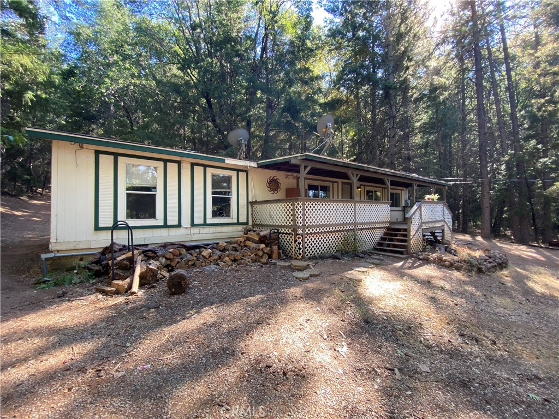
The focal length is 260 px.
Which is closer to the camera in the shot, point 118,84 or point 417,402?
point 417,402

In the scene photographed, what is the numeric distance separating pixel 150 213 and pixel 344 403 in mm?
6345

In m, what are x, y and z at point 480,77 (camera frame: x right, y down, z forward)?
(13.33, -8.77, 17.09)

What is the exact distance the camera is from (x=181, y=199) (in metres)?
7.34

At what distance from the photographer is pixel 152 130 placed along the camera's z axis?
14891 mm

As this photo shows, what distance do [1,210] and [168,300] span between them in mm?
18416

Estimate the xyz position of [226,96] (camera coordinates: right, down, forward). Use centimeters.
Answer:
(-301, -643, 1473)

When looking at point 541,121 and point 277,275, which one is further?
point 541,121

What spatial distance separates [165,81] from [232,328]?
16072 millimetres

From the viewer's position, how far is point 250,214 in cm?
884

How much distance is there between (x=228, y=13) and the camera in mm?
15656

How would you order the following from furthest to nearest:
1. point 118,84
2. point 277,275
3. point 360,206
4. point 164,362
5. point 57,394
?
point 118,84 → point 360,206 → point 277,275 → point 164,362 → point 57,394

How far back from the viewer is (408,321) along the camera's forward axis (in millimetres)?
3732

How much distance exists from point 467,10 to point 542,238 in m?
17.5

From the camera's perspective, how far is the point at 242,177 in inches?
340

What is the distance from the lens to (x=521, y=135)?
740 inches

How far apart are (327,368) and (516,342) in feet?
9.48

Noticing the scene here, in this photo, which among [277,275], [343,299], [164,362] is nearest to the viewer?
[164,362]

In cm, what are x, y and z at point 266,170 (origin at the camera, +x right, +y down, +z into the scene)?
(-49, -142, 938)

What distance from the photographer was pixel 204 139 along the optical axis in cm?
1658

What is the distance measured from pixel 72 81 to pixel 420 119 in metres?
25.1

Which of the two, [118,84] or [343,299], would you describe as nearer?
[343,299]

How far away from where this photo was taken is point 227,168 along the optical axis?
8.26 meters
